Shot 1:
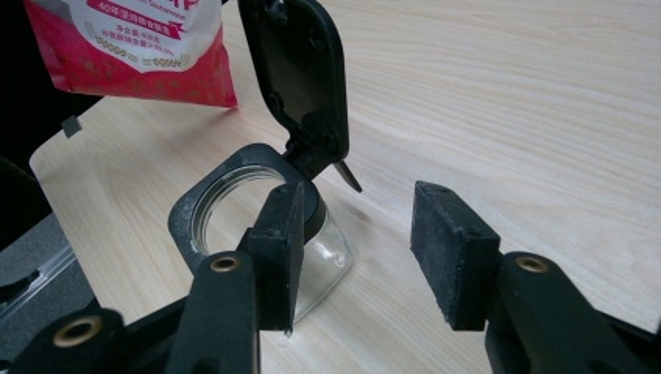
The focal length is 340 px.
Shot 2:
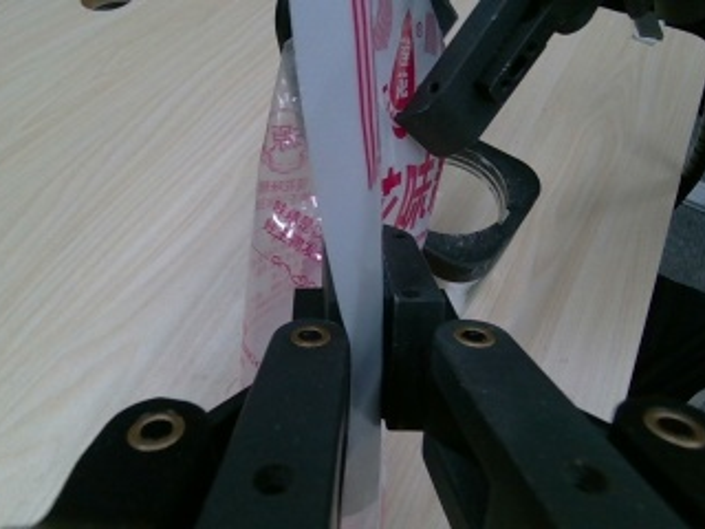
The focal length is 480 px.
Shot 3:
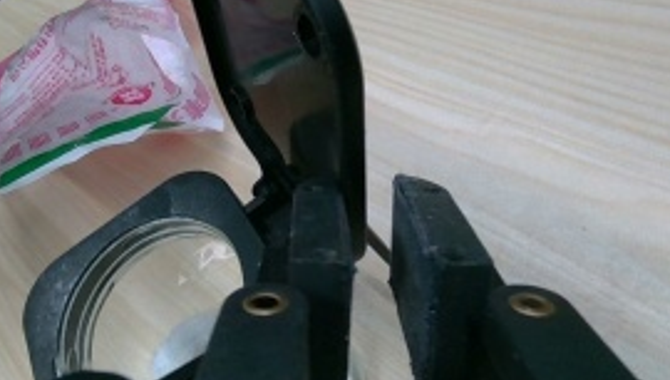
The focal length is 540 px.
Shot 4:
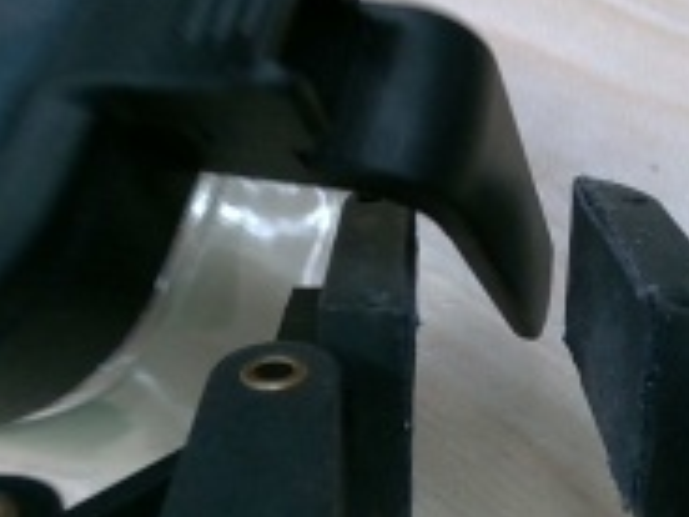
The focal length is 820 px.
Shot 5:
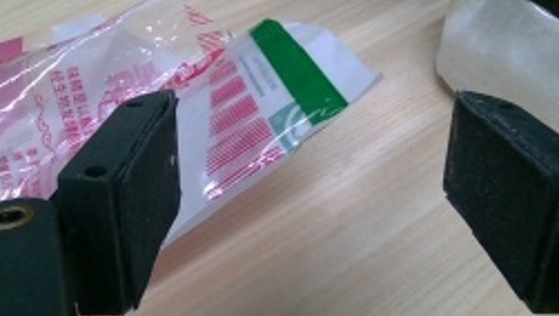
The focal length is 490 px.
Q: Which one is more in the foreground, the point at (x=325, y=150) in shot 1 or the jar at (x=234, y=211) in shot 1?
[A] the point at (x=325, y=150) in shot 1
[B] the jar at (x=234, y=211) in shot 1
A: [A] the point at (x=325, y=150) in shot 1
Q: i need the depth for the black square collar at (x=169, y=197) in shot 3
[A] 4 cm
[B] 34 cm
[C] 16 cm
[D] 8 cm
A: [C] 16 cm
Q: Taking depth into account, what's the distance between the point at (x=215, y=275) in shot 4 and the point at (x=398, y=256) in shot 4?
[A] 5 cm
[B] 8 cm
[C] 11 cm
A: [B] 8 cm
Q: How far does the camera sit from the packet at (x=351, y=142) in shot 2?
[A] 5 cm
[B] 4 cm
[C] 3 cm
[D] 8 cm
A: [D] 8 cm
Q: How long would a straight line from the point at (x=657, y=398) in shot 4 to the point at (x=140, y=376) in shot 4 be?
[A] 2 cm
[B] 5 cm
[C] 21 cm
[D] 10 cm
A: [D] 10 cm
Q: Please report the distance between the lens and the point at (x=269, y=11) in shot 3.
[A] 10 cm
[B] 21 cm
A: [A] 10 cm
